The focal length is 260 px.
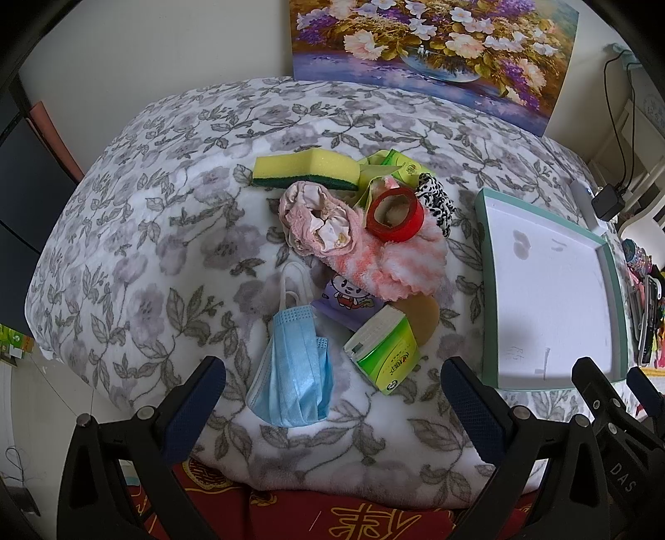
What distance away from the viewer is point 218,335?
0.229 meters

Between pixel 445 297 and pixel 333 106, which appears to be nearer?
pixel 445 297

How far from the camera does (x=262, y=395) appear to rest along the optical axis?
18.1 cm

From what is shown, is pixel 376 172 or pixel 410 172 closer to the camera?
pixel 376 172

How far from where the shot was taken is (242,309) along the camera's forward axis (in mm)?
238

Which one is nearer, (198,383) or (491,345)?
(198,383)

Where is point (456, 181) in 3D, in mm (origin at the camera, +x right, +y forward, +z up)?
(172, 298, 142)

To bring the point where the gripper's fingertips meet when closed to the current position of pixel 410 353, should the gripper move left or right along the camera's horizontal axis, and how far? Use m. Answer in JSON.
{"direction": "right", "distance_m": 0.062}

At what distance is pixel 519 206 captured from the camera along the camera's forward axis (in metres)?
0.258

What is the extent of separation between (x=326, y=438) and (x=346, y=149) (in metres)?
0.348

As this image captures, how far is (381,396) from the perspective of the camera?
0.205 m

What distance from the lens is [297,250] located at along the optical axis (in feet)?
0.805

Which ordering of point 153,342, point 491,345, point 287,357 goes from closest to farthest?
1. point 287,357
2. point 491,345
3. point 153,342

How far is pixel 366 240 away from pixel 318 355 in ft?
0.353

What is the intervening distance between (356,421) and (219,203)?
29.0 centimetres

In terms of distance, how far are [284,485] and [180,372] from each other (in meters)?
0.148

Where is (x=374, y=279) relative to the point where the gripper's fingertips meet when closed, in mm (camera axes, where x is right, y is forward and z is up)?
(33, 63, 39)

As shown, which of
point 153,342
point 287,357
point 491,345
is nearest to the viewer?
point 287,357

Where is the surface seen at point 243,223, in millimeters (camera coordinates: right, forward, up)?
(-102, 277, 71)

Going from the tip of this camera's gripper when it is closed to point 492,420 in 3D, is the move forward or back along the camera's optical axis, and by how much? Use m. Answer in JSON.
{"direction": "back", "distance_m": 0.069}

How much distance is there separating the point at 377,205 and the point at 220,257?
174 mm

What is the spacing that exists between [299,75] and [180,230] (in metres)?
0.433

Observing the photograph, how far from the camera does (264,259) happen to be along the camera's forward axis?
0.848 feet

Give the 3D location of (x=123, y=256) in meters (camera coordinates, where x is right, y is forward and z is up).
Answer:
(-0.292, 0.268, 0.041)

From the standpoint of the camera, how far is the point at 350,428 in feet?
0.640

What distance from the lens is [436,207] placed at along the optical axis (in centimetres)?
22.9

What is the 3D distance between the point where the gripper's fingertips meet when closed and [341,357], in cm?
9.4
